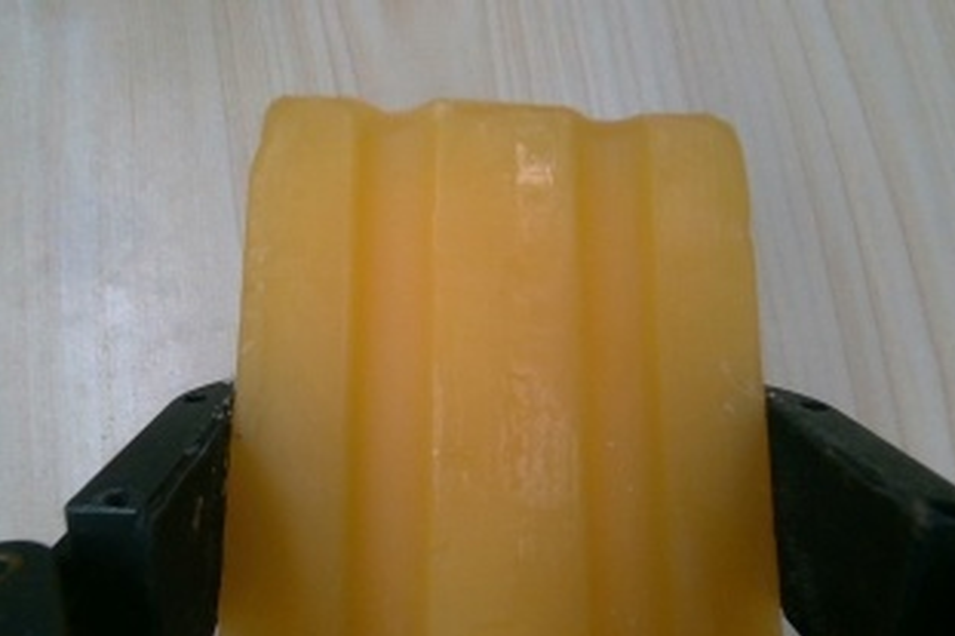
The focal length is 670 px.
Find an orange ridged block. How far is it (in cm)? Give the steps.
Position in the image: (502, 551)
Endpoints: (234, 417), (763, 417)
Apparent size = 763 - 234 = 529 px
Real size ≈ 6.5 cm
Depth = focal length × real size / apparent size = 670 × 6.5 / 529 = 8.2 cm
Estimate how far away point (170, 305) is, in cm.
17.5
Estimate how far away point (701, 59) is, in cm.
19.1
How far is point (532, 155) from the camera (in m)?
0.086
